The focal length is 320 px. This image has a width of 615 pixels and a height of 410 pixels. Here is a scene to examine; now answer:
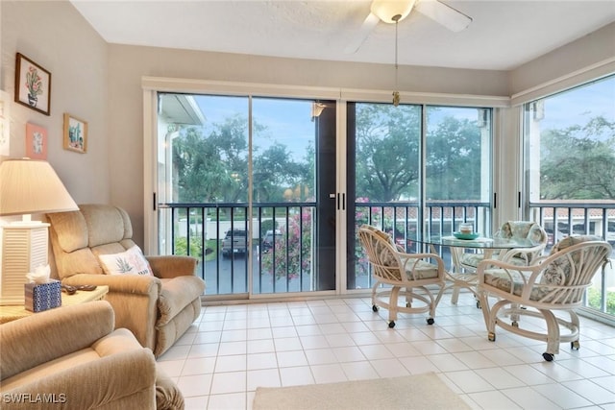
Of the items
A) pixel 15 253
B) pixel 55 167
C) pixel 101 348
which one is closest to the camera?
pixel 101 348

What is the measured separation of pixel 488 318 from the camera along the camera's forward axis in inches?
97.5

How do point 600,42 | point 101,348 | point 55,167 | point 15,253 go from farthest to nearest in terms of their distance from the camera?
point 600,42
point 55,167
point 15,253
point 101,348

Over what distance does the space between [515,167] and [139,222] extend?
4.14m

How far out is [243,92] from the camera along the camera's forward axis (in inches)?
125

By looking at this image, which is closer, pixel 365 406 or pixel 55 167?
pixel 365 406

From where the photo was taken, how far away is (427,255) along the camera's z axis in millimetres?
2611

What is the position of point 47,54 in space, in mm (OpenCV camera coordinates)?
(-1748, -1014, 2123)

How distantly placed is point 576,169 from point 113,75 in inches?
180

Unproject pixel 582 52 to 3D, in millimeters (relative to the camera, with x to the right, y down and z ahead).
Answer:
(2549, -1415, 2924)

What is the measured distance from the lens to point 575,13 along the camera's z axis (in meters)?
2.54

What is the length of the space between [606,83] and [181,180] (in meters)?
4.07

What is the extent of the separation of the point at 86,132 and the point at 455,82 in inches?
150

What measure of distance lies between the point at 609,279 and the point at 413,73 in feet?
9.08

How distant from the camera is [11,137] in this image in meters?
1.79

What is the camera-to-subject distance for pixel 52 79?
85.8 inches

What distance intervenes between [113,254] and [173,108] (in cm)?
164

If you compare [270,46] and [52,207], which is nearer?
[52,207]

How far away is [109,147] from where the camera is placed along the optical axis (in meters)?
3.04

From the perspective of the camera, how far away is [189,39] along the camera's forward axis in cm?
295

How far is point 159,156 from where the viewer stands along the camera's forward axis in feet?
10.5

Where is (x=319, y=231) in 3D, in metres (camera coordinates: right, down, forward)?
(0.13, 0.30, 3.53)
